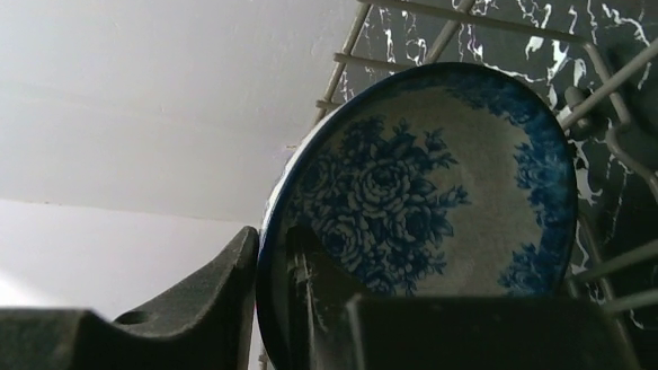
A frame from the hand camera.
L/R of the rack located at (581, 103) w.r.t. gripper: right
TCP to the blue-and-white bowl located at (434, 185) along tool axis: 2 cm
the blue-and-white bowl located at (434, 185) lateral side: right
